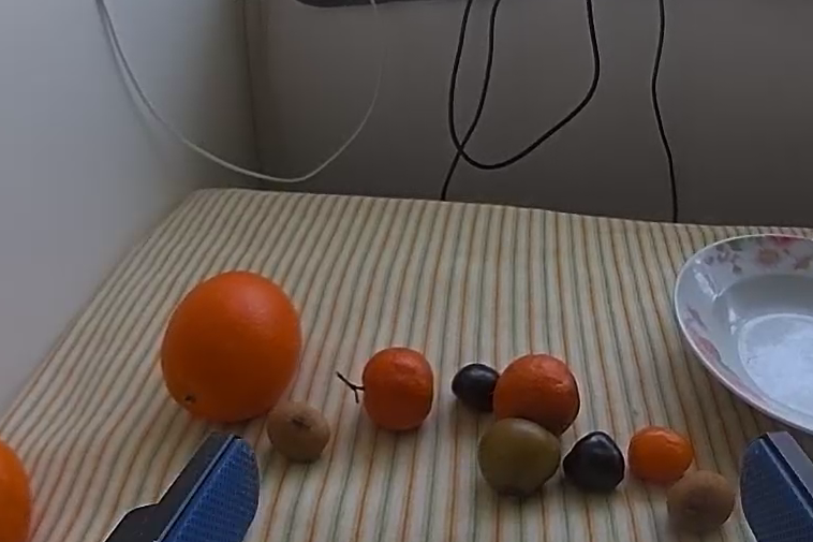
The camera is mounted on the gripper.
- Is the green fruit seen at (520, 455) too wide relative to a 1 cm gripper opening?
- yes
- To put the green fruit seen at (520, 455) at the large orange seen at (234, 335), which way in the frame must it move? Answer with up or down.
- up
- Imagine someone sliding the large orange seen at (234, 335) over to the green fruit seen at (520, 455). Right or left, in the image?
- right
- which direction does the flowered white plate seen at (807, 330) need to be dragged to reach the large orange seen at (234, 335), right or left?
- left
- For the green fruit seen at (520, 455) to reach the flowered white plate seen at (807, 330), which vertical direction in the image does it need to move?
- up
